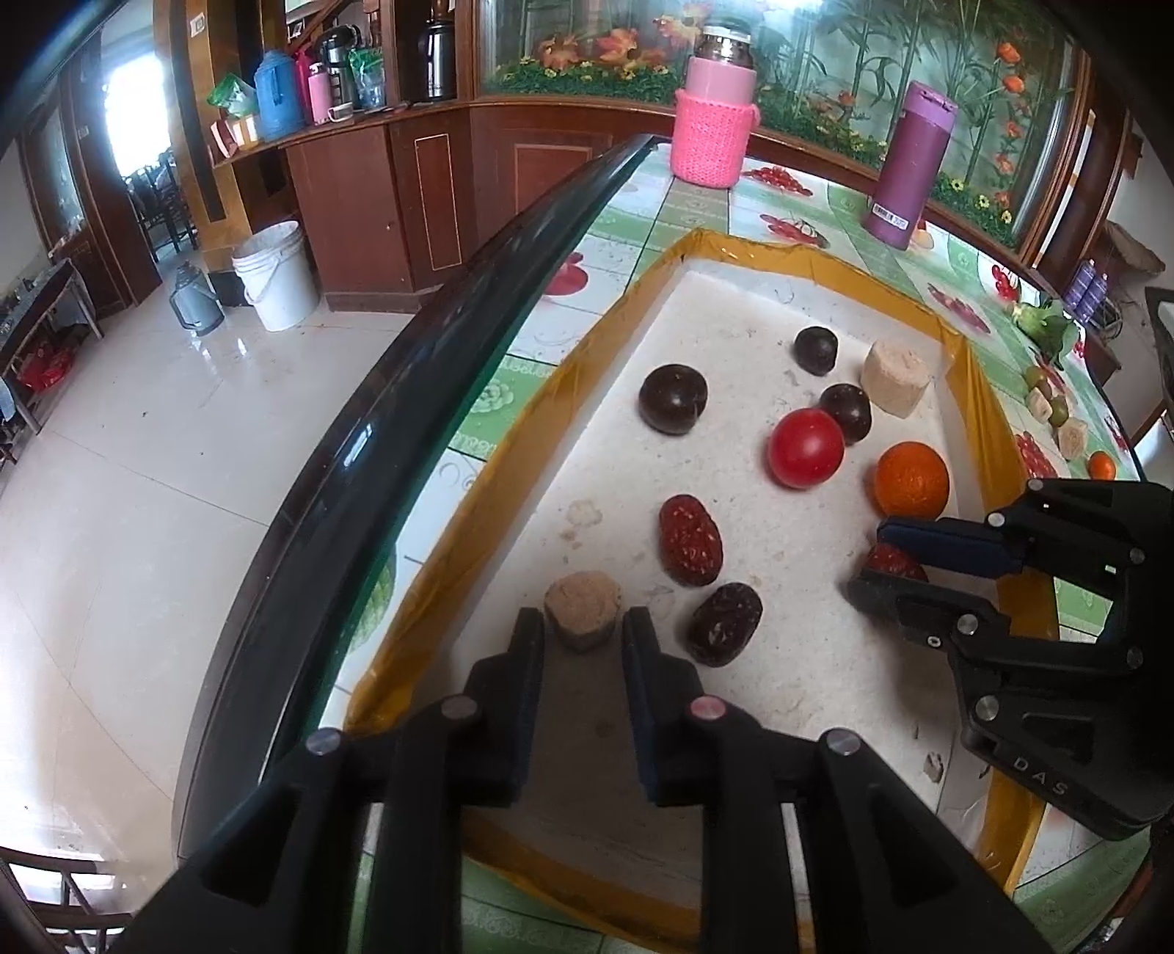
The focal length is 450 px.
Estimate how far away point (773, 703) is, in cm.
11.9
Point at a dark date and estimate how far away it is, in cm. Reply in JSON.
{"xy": [723, 624], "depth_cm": 11.9}
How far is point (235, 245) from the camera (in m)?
1.22
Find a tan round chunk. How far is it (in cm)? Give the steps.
Position in the image: (582, 611)
Edges: (554, 625), (619, 590)
Size in pixels = sqrt((619 - 554)**2 + (625 - 590)**2) = 74 px
Physical size ~ 2.0 cm
Distance from the camera = focal length * physical size / size in pixels = 450 * 2.0 / 74 = 12.2 cm
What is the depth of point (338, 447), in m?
0.17
